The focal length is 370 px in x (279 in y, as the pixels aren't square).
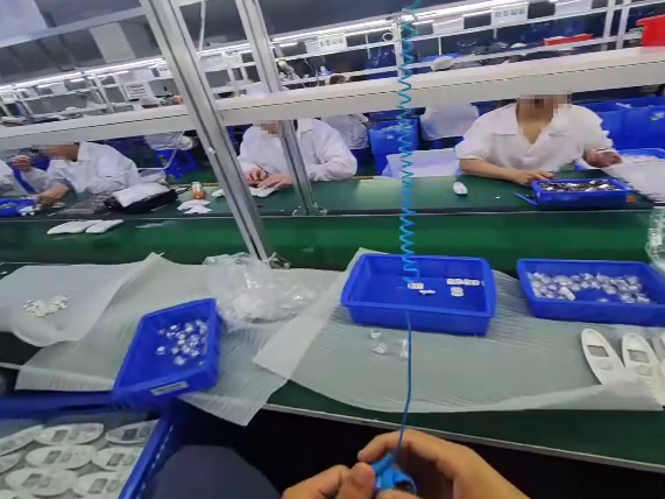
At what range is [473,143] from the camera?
1.303 m

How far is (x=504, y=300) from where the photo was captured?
68.0 centimetres

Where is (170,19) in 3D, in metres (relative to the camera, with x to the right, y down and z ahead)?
(-0.263, -0.493, 0.512)

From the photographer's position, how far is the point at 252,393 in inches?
23.21

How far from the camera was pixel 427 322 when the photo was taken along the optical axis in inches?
25.40

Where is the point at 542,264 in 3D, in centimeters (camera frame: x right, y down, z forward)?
(40.2, 3.4, 71.4)

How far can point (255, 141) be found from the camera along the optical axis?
64.08 inches

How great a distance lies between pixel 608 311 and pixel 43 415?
1.073 meters

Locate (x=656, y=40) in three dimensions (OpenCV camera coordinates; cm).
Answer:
(58.6, -49.7, 57.1)

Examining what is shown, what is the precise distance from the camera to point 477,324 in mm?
621

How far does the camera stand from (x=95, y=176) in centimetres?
183.7

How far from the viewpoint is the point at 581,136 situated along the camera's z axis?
120.2 centimetres

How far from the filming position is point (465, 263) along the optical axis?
71.0 cm

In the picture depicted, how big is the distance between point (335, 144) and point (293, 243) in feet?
2.131
